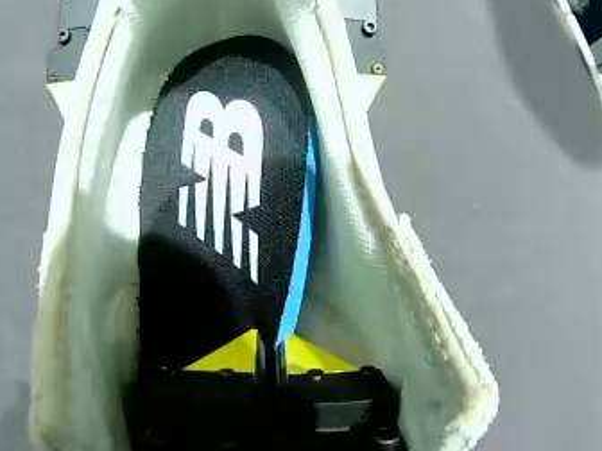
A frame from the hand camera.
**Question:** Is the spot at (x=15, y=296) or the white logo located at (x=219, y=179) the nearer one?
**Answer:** the white logo located at (x=219, y=179)

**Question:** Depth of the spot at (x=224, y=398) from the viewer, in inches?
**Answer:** Estimated at 3.2 inches.

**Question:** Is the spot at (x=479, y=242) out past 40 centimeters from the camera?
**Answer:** no

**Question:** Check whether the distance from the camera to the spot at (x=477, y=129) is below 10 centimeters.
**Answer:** no

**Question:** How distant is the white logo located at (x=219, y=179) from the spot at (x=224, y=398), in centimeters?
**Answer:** My estimate is 6.0 centimeters.

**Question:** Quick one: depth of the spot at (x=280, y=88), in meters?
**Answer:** 0.106 meters.

